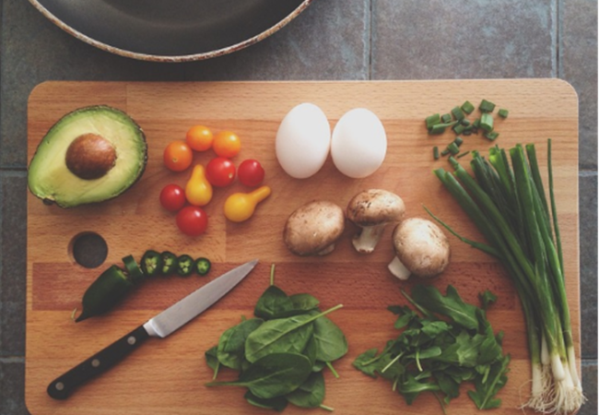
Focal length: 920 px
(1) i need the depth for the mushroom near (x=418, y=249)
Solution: 68.9 centimetres
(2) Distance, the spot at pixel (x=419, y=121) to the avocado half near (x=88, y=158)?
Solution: 25.9 centimetres
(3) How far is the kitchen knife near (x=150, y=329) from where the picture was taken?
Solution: 71.9 centimetres
